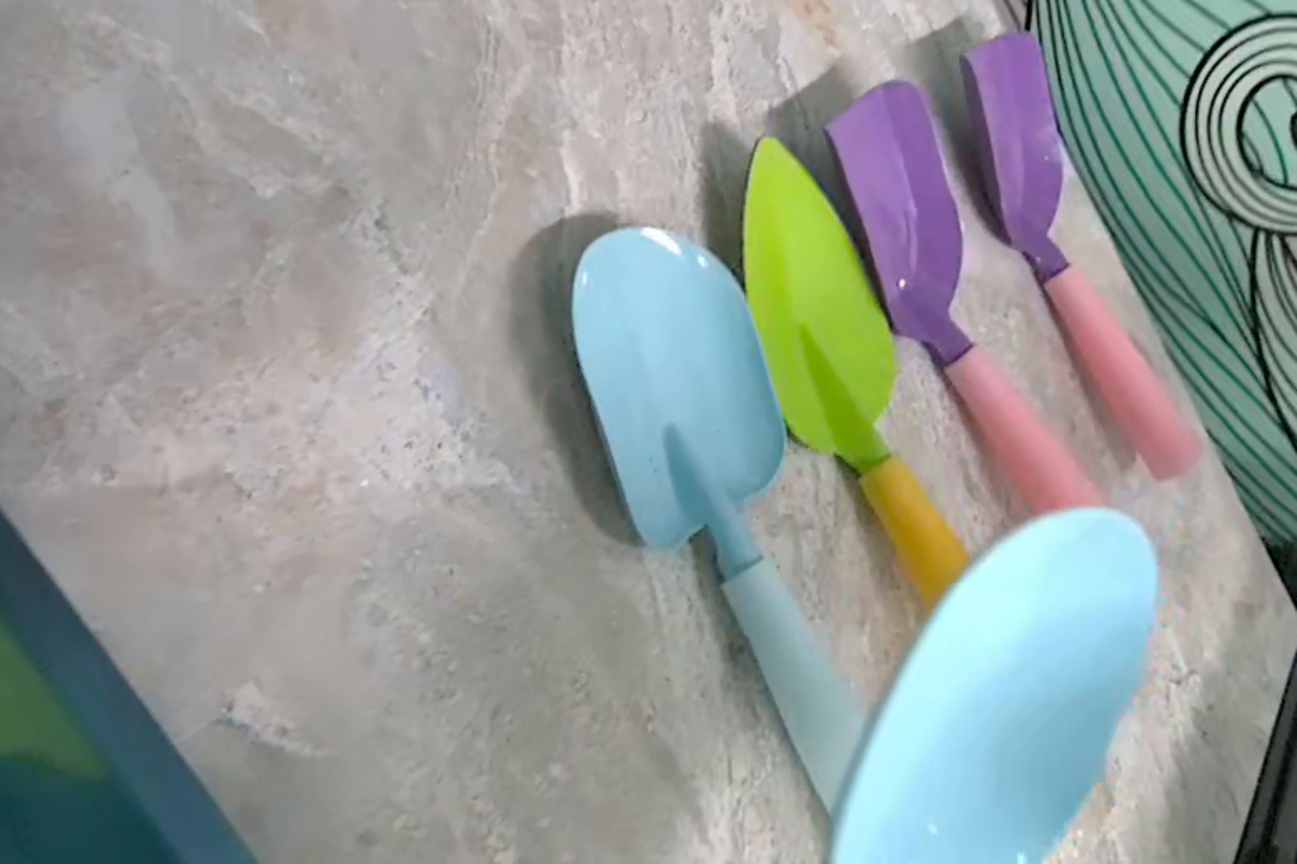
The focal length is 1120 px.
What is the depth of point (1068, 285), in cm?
50.8
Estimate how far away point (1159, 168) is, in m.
0.623
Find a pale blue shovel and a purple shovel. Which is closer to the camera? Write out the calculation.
Pale blue shovel: pixel (668, 345), depth ~ 33.0 cm
Purple shovel: pixel (1001, 67), depth ~ 48.7 cm
Compare the depths: 33.0 < 48.7
Answer: pale blue shovel
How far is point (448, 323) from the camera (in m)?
0.296
